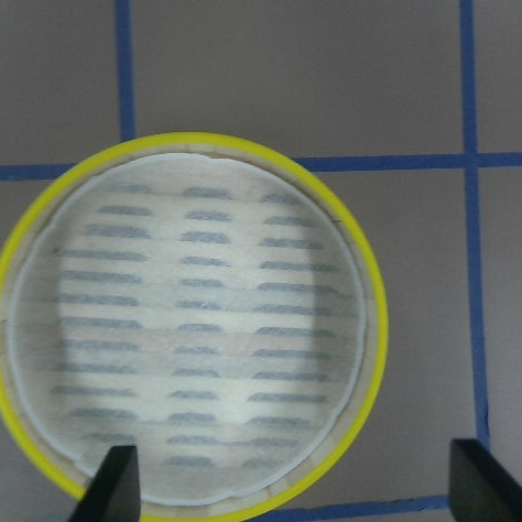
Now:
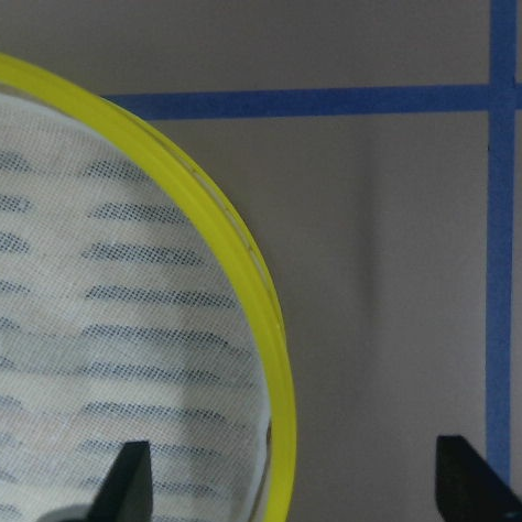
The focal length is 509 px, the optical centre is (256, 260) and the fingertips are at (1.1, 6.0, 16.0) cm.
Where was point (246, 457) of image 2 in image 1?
[348, 354]
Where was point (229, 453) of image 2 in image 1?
[338, 353]
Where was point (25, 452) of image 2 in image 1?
[224, 357]
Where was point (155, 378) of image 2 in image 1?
[298, 312]
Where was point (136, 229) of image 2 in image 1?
[289, 230]
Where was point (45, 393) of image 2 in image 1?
[237, 322]
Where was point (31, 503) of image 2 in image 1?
[226, 389]
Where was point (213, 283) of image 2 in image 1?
[331, 259]
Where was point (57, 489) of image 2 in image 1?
[242, 379]
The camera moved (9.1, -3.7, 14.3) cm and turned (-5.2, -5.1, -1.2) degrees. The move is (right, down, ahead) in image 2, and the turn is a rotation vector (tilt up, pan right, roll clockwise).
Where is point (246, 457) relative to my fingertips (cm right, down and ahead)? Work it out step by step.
Same point in image 1: (348, 354)
Lens distortion: small
Without the rotation = (348, 354) rotated by (5.2, 5.1, 1.2) degrees = (393, 311)
Parallax in x = 393 - 246 = 147 px
Pixels from centre = 393 - 256 = 137 px
Depth = (focal length × move right - pixels from centre × move ahead) / parallax = (509 × 9.1 - 137 × 14.3) / 147 = (4631.9 - 1959.1) / 147 = 2672.8 / 147 = 18.2 cm
Right of the camera = (x - centre x) × depth / focal length = (246 - 256) × 18.2 / 509 = -0.4 cm
Down from the camera = (y - centre y) × depth / focal length = (457 - 260) × 18.2 / 509 = 7.0 cm
Offset = (right, down, depth) - fingertips = (-0.4, 7.0, 18.2) - (1.1, 6.0, 16.0) = (-1.5, 1.0, 2.2) cm
Would closing now pinch that exact spot? no
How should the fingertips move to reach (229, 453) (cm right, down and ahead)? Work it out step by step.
Same point in image 1: (338, 353)
Lens distortion: small
Without the rotation = (338, 353) rotated by (5.2, 5.1, 1.2) degrees = (382, 309)
Parallax in x = 382 - 229 = 153 px
Pixels from centre = 382 - 256 = 126 px
Depth = (focal length × move right - pixels from centre × move ahead) / parallax = (509 × 9.1 - 126 × 14.3) / 153 = (4631.9 - 1801.8) / 153 = 2830.1 / 153 = 18.5 cm
Right of the camera = (x - centre x) × depth / focal length = (229 - 256) × 18.5 / 509 = -1.0 cm
Down from the camera = (y - centre y) × depth / focal length = (453 - 260) × 18.5 / 509 = 7.0 cm
Offset = (right, down, depth) - fingertips = (-1.0, 7.0, 18.5) - (1.1, 6.0, 16.0) = (-2.1, 1.0, 2.5) cm
Would closing now pinch that exact spot? no
